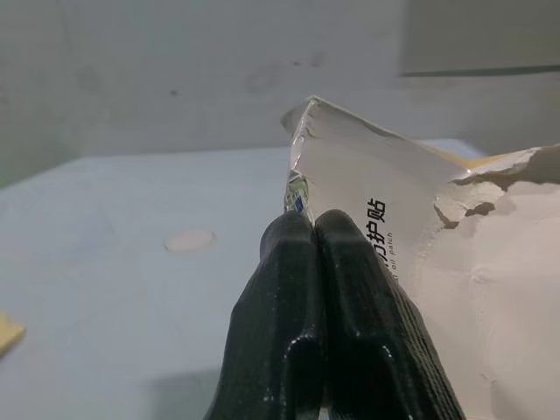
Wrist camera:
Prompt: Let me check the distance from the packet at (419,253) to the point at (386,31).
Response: Estimated: 80.5cm.

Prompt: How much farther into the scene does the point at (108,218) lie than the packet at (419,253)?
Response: Around 28.9cm, I think.

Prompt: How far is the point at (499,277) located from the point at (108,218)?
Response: roughly 40.6cm

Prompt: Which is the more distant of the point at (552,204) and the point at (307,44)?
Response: The point at (307,44).

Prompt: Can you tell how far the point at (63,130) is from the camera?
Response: 87.3cm.

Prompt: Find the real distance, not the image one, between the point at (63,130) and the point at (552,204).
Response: Best guess: 99.3cm.

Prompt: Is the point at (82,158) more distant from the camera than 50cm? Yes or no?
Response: Yes

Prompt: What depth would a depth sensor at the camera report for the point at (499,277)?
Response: Around 12.2cm.

